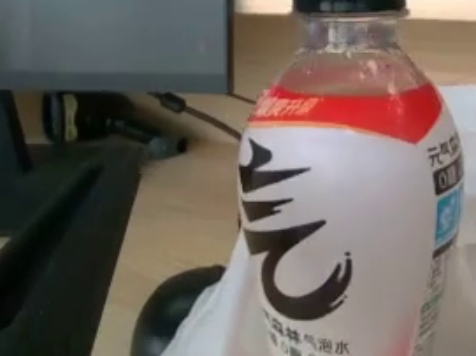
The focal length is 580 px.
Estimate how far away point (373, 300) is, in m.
0.147
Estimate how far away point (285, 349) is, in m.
0.164
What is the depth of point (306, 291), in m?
0.148
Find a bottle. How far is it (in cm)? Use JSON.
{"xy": [352, 160], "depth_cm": 13.5}
